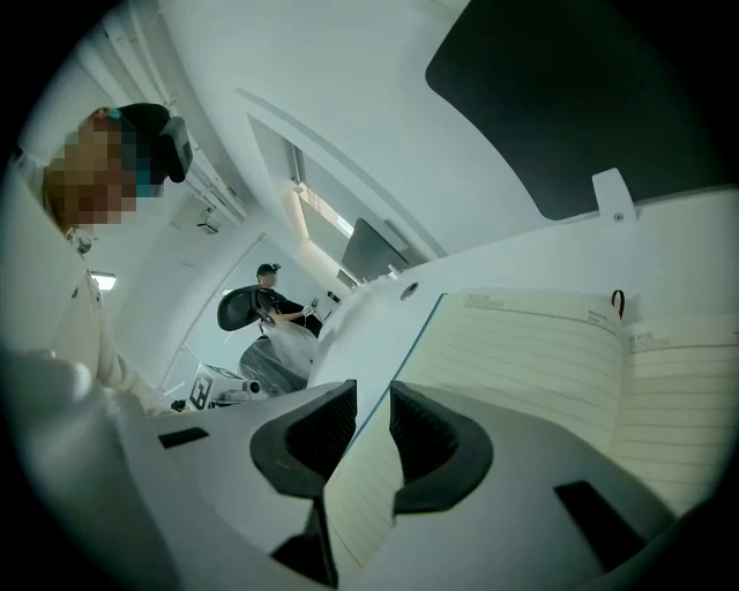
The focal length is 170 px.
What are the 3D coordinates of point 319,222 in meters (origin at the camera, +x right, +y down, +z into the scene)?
(-0.527, -0.729, 1.656)

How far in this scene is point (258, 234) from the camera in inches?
94.10

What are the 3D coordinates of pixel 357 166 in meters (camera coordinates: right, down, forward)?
(-0.043, -0.384, 0.460)

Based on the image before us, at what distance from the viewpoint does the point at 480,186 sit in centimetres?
28.0

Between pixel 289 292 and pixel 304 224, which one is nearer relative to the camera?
pixel 304 224

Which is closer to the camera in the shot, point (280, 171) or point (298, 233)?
point (280, 171)

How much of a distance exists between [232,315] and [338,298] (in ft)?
6.138

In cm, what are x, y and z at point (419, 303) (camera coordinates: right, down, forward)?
(11.7, 2.1, 42.1)

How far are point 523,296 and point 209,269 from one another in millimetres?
3485

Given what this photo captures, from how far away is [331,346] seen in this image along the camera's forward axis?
792mm

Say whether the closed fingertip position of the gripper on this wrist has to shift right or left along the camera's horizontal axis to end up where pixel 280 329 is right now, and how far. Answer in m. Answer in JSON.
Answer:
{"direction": "left", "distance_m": 0.431}

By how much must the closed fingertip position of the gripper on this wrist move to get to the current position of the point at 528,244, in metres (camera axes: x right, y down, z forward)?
(0.262, -0.136, 0.119)

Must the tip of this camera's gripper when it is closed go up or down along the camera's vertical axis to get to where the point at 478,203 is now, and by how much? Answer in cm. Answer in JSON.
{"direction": "up", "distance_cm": 24.5}

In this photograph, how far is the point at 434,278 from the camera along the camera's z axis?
1.429ft

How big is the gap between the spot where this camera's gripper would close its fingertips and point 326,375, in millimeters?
544

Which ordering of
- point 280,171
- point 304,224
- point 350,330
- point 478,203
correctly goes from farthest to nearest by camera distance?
point 304,224, point 280,171, point 350,330, point 478,203

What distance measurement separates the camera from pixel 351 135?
0.375 metres

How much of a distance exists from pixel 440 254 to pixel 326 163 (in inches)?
19.30

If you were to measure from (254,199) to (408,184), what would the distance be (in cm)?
303.4

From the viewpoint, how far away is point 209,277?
7.299ft

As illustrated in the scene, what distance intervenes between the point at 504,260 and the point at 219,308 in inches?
36.74

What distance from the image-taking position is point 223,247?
7.459 ft

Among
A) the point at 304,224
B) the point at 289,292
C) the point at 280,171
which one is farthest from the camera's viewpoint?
the point at 289,292

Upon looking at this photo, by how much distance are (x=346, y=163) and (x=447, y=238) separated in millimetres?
377

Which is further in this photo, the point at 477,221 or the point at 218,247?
the point at 218,247

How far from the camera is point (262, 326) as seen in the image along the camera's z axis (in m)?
0.751

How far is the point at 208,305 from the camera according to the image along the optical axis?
2205 millimetres
